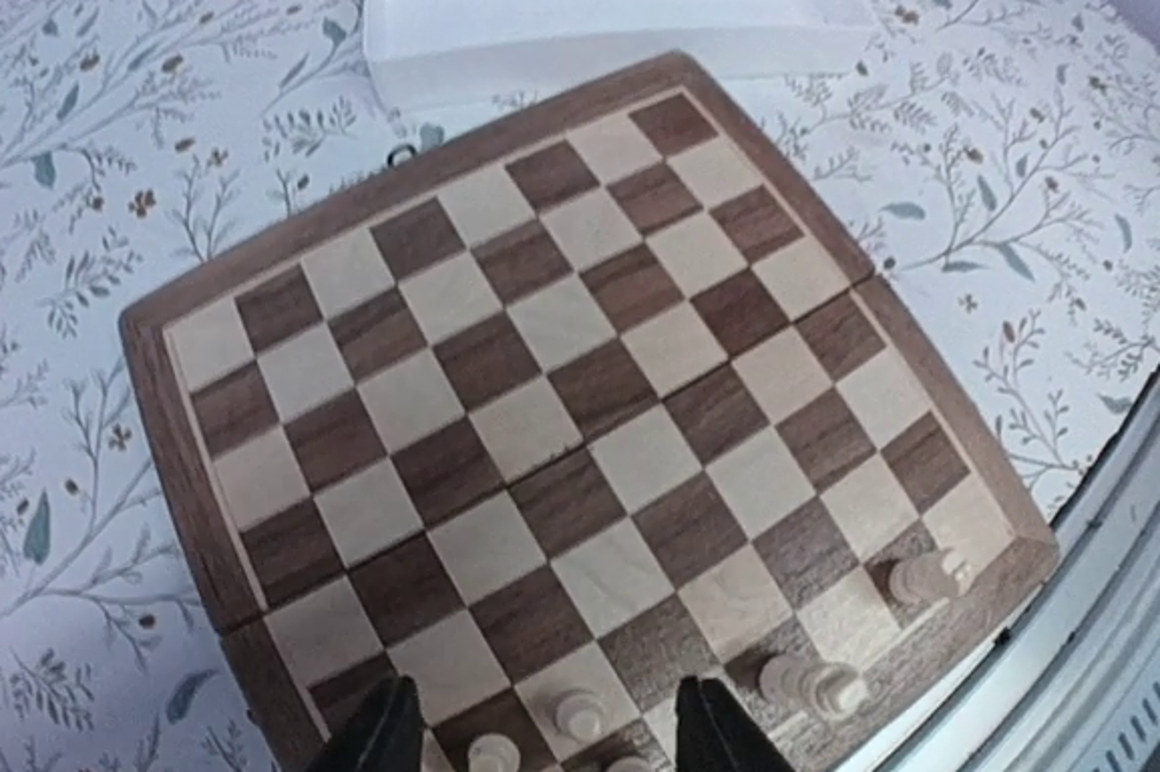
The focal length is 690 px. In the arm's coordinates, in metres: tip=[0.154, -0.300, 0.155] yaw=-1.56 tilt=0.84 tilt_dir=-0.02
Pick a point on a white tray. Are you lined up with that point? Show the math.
White tray: at (483, 11)
Spot straight below the gripper: (536, 671)
Gap right in the picture ≈ -0.030 m
Gap up in the picture ≈ 0.325 m
Picture right, in the arm's axes = (cos(yaw), sin(yaw)) = (cos(-1.56), sin(-1.56)) = (0.011, -1.000)
Picture up, in the arm's axes = (-sin(yaw), cos(yaw)) = (1.000, 0.011)
Move = gap right × picture right + gap up × picture up = -0.030 × (0.011, -1.000) + 0.325 × (1.000, 0.011) = (0.325, 0.034) m
New position = tip + move = (0.154, -0.300) + (0.325, 0.034) = (0.479, -0.266) m
Length of the move = √(0.325² + 0.034²) = 0.327 m
Lined up (within 0.02 m)? 0.327 ≥ 0.02, so no
